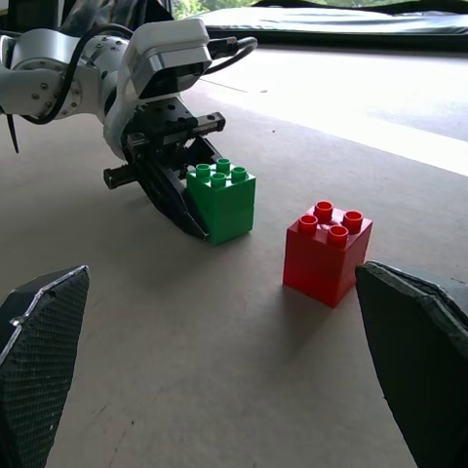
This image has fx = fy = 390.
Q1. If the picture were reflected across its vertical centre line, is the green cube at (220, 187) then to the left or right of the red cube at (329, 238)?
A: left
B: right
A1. B: right

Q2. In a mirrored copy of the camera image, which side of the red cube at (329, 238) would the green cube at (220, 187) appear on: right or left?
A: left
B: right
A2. B: right

